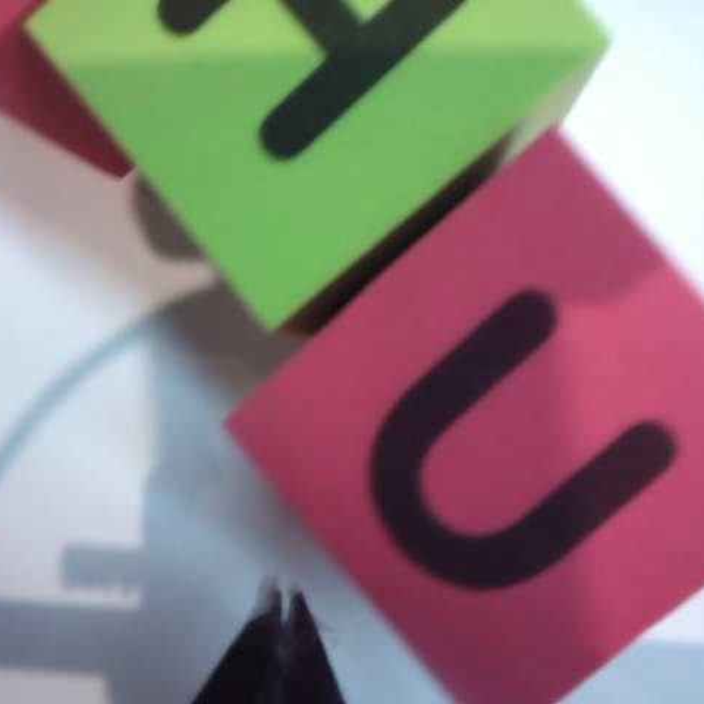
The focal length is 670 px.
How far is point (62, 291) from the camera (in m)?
0.133
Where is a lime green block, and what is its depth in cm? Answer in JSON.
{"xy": [188, 99], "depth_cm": 7.9}
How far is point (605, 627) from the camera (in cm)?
7.4
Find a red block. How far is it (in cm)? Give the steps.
Position in the image: (528, 439)
Endpoints: (362, 585), (698, 299)
Size in pixels = sqrt((698 - 362)^2 + (585 - 299)^2) = 441 px
True size ≈ 4.9 cm
Depth = focal length * true size / size in pixels = 670 * 4.9 / 441 = 7.4 cm
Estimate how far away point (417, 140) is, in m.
0.077
